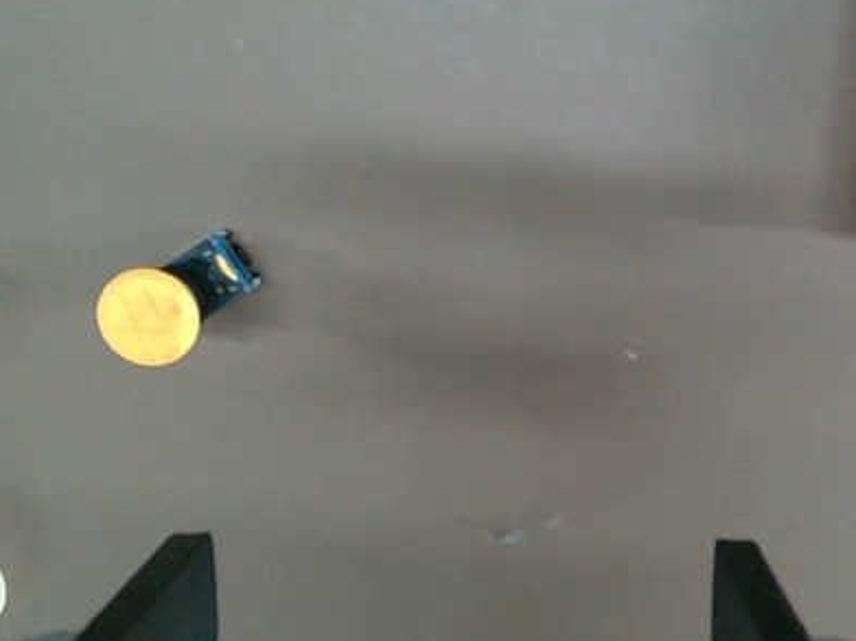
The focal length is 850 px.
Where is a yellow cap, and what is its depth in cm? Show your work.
Location: (145, 313)
Endpoints: (97, 318), (200, 318)
Size in pixels = 200 − 97 = 103 px
True size ≈ 4.0 cm
Distance = focal length × true size ÷ size in pixels = 850 × 4.0 ÷ 103 = 33.0 cm
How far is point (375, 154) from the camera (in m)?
0.384
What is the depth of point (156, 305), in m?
0.320
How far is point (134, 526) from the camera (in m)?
0.427
